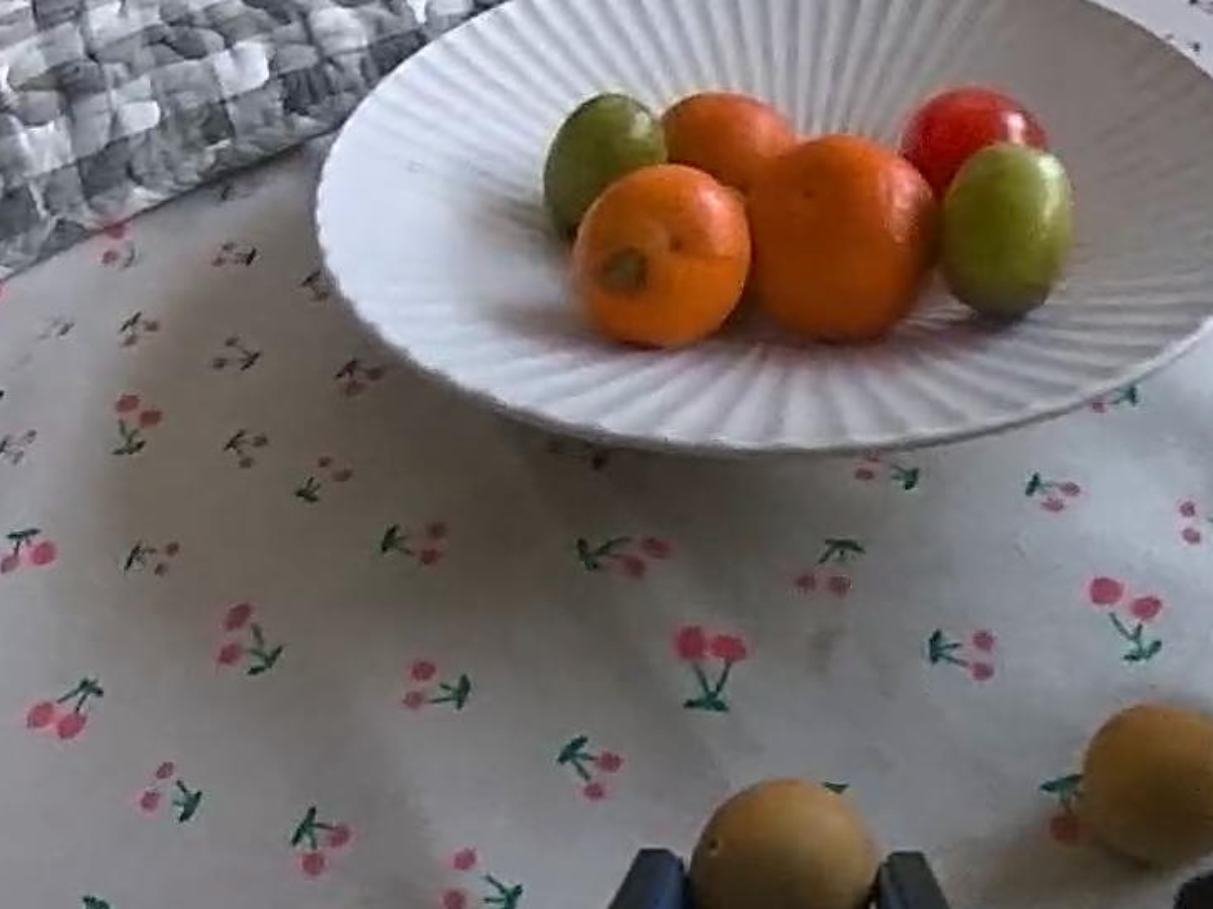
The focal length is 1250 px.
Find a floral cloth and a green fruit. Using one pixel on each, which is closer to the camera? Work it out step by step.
Floral cloth: pixel (116, 637), depth ≈ 22.2 cm
Green fruit: pixel (609, 139), depth ≈ 25.7 cm
Depths: 22.2 < 25.7
Closer to the camera: floral cloth
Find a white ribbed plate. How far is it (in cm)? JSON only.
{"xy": [431, 231], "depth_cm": 25.6}
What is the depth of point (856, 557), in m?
0.230
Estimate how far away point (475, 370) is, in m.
0.211
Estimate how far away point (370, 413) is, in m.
0.256
